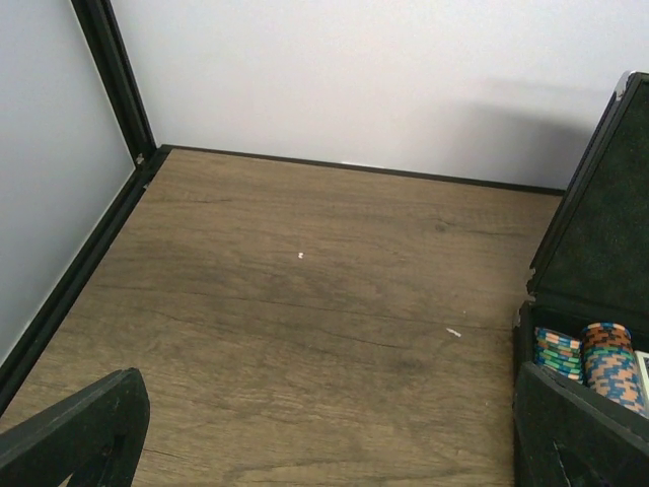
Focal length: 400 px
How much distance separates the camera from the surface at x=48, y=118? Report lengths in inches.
roughly 16.5 in
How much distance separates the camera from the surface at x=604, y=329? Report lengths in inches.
roughly 14.1 in
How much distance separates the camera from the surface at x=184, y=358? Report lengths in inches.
roughly 14.3 in
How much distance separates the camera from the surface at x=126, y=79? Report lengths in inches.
roughly 20.1 in
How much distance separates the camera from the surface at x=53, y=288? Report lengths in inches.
roughly 18.0 in
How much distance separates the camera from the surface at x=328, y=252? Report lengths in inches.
roughly 18.0 in
